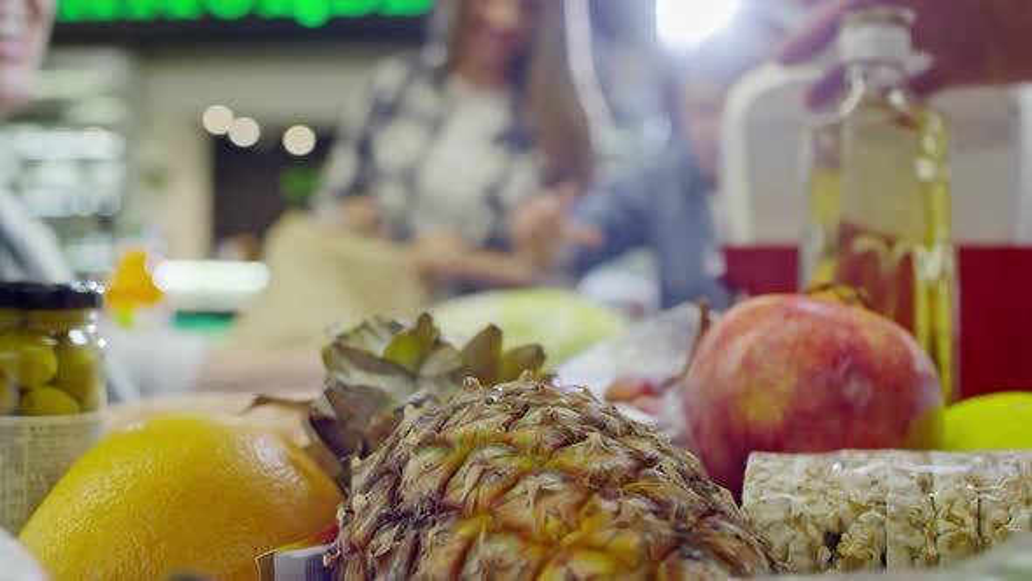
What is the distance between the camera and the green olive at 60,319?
around 62.7 cm
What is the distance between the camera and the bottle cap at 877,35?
around 74.7 cm
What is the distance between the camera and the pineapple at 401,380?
around 66.7 cm
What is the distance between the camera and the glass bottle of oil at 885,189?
around 76.8 cm
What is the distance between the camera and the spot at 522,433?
around 55.6 cm
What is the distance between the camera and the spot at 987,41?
around 85.9 cm
